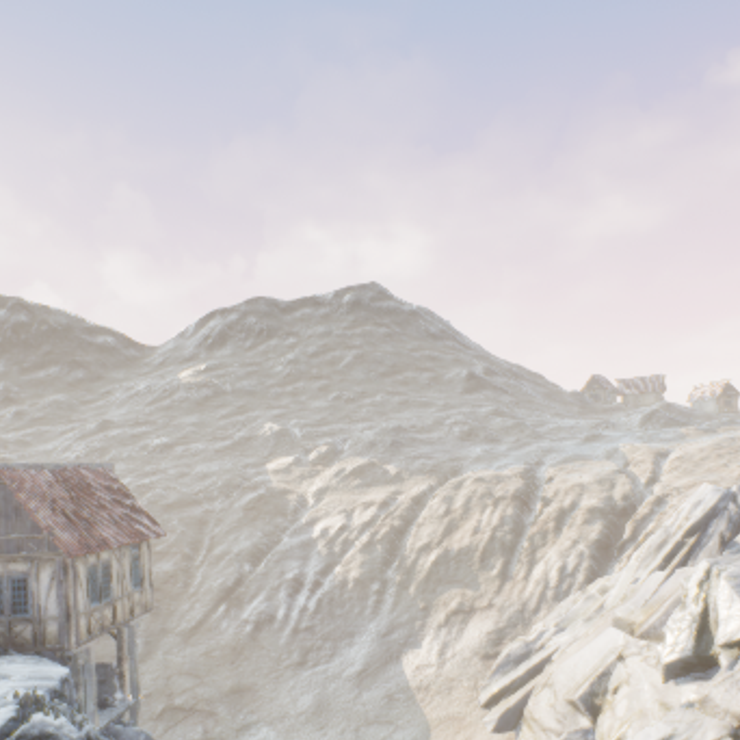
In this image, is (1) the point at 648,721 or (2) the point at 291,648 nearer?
(1) the point at 648,721

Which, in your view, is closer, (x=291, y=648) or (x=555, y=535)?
(x=291, y=648)

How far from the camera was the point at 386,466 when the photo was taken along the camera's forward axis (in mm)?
71200

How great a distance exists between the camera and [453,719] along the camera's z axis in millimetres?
33823

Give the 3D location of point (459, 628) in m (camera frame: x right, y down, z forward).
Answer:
(5.68, 16.63, 42.16)

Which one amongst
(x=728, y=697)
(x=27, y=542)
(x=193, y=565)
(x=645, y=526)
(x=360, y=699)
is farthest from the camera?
(x=193, y=565)

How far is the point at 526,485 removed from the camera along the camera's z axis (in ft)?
192

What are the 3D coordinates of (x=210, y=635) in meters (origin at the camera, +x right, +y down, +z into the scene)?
(-10.73, 18.16, 44.41)

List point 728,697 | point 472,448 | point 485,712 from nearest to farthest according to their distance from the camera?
1. point 728,697
2. point 485,712
3. point 472,448

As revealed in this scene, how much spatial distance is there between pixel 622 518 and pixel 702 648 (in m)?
25.6

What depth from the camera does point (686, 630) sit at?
26.4 m

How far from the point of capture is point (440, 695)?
36.2 meters

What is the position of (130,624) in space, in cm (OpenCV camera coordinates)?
(-912, 985, 2505)

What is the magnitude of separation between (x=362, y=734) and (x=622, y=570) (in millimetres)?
18345

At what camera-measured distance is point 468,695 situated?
35648 millimetres

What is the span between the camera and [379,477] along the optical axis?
2699 inches

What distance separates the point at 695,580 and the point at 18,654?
83.7ft

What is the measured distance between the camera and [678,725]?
23077 mm

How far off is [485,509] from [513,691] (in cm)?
2133

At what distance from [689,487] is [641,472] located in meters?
7.62

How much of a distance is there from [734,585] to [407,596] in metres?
24.5

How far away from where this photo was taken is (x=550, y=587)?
1706 inches
